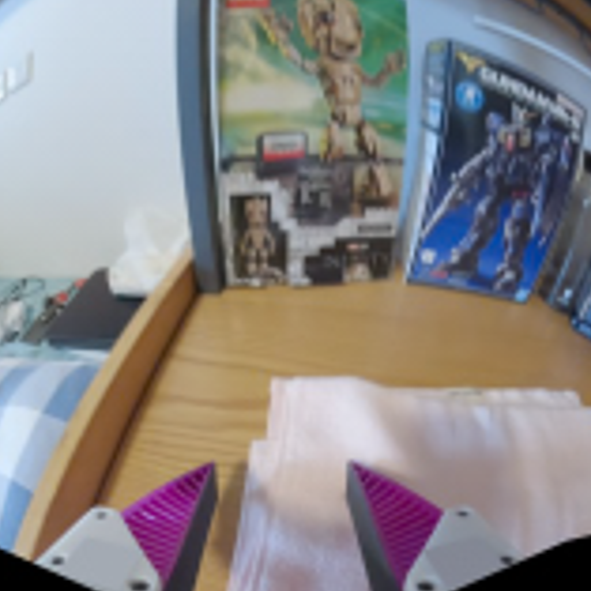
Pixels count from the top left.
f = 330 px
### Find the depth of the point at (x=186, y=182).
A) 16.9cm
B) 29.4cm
B

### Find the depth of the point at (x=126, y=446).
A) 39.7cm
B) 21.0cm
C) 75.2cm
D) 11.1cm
B

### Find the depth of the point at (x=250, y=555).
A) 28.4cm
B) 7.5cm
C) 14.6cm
C

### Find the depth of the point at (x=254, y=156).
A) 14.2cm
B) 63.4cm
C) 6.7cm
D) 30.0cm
D

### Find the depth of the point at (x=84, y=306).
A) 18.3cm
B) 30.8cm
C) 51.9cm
C

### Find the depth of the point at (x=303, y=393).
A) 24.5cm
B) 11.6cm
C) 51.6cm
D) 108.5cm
A

